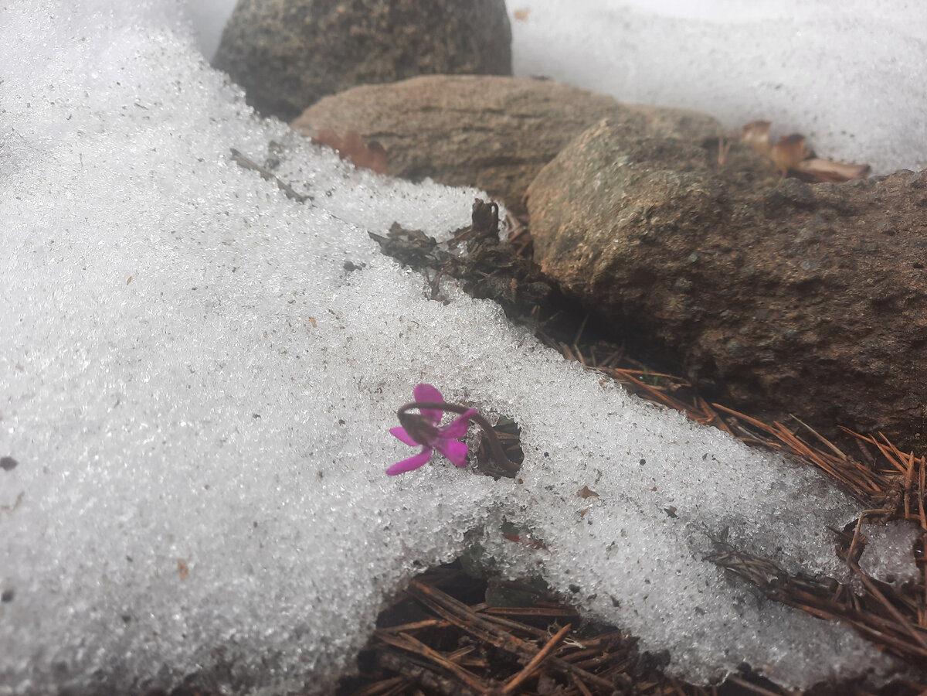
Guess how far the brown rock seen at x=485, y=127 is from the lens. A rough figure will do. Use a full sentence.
Seen from the camera, the brown rock seen at x=485, y=127 lies at a depth of 23cm.
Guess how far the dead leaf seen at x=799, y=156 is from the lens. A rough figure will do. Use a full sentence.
Seen from the camera, the dead leaf seen at x=799, y=156 lies at a depth of 24cm.
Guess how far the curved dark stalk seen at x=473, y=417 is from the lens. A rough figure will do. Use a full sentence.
Seen from the camera, the curved dark stalk seen at x=473, y=417 lies at a depth of 14cm.
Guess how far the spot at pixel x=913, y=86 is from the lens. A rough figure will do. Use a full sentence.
Seen from the camera, the spot at pixel x=913, y=86 lies at a depth of 23cm.
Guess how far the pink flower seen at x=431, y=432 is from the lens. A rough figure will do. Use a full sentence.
Seen from the camera, the pink flower seen at x=431, y=432 lies at a depth of 14cm.
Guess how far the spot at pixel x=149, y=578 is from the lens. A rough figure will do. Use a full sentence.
Seen from the camera, the spot at pixel x=149, y=578 lies at a depth of 12cm.
